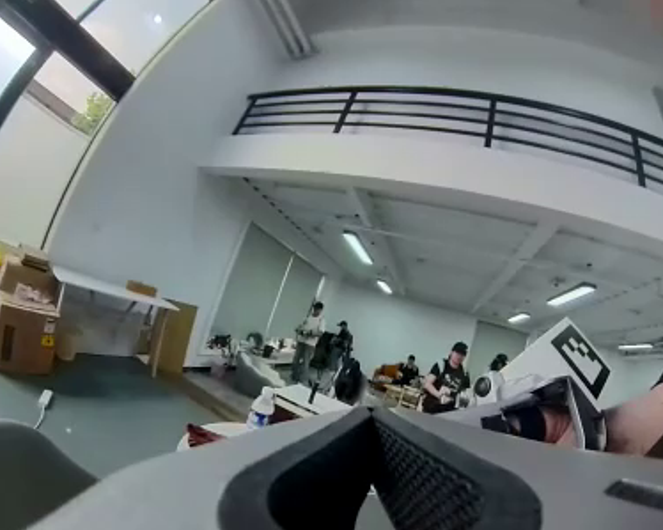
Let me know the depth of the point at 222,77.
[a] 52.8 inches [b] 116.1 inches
[b]
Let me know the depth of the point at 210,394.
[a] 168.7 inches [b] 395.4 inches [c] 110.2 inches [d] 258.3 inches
[c]
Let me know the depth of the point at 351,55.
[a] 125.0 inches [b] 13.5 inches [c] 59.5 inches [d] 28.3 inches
[a]
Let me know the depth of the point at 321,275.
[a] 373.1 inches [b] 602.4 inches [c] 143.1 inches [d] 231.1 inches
[d]
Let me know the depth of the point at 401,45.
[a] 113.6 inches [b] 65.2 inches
[a]
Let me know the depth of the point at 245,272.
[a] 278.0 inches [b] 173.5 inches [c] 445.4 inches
[b]
